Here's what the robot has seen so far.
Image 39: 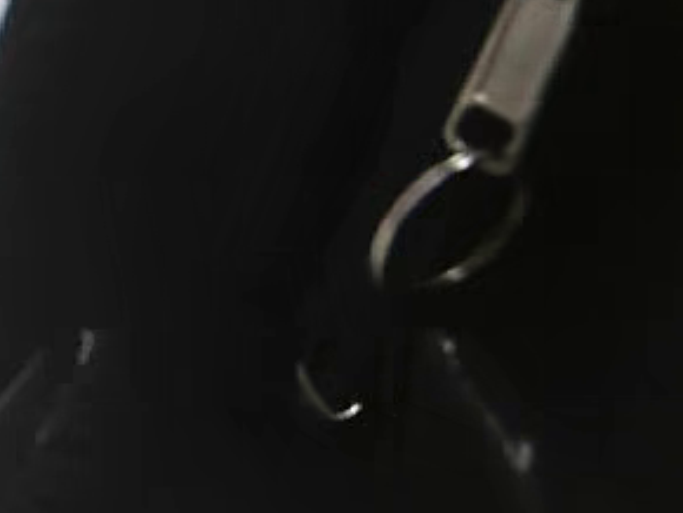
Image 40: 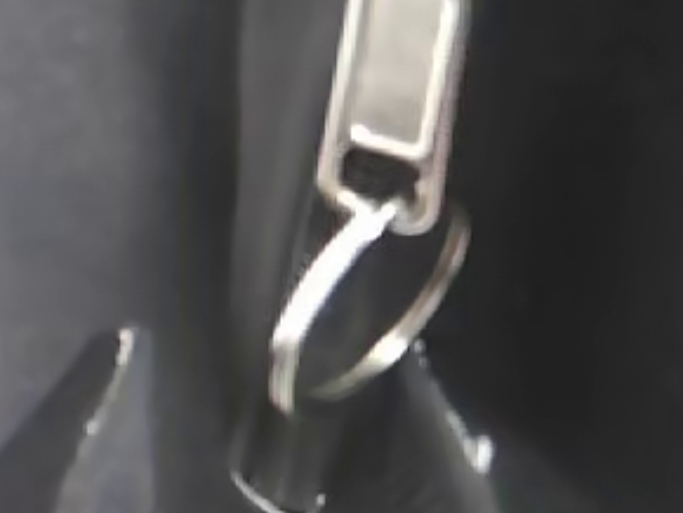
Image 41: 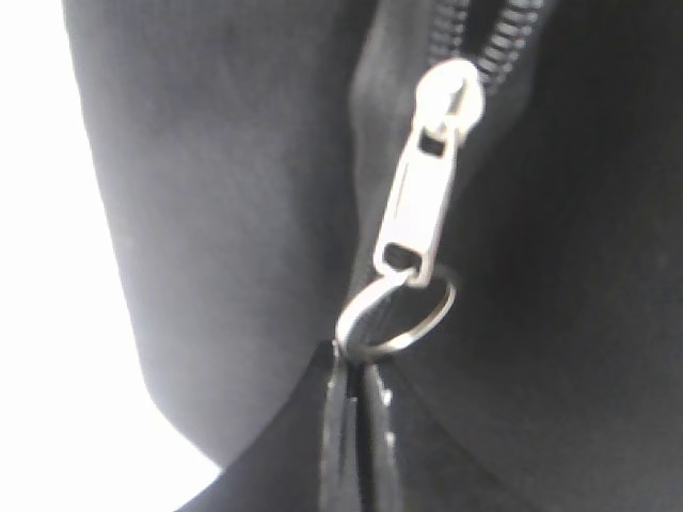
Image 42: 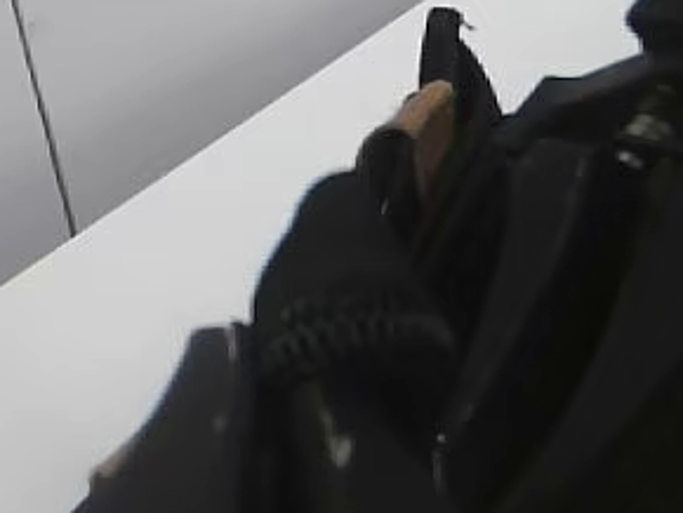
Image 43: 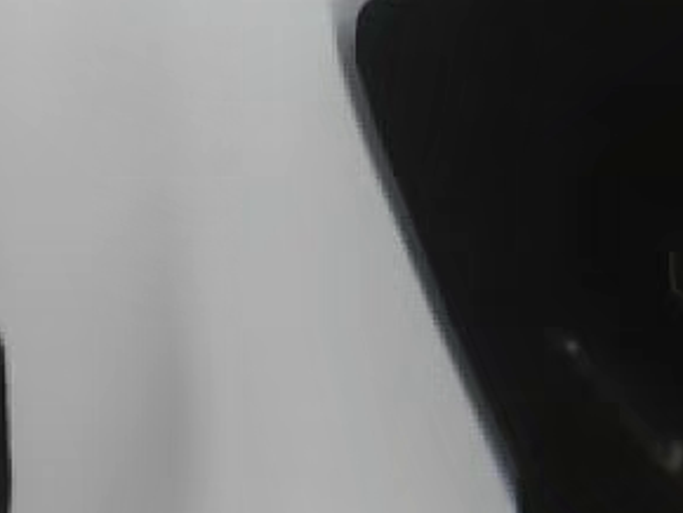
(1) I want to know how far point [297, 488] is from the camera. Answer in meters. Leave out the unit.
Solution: 0.269
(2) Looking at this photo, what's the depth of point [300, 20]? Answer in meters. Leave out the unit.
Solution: 0.305
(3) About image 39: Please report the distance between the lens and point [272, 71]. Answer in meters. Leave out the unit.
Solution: 0.158
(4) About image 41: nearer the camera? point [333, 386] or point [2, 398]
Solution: point [333, 386]
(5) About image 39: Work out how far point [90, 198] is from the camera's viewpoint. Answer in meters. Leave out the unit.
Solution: 0.175
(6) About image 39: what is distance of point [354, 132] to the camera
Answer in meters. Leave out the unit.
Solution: 0.160
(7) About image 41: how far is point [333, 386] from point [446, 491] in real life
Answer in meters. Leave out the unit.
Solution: 0.033
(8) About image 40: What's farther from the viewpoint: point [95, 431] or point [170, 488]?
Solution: point [170, 488]
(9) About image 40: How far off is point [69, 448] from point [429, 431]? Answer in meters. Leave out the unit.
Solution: 0.029
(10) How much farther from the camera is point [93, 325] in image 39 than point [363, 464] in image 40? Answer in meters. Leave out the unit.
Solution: 0.063
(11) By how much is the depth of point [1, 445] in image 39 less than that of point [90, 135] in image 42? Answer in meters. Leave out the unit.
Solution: 0.615
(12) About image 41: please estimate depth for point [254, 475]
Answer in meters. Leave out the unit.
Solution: 0.069
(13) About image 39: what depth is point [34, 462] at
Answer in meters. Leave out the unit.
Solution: 0.089
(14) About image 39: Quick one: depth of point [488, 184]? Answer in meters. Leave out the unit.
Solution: 0.152
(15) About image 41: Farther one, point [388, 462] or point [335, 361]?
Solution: point [335, 361]
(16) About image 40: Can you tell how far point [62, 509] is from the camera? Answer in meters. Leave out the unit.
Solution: 0.084
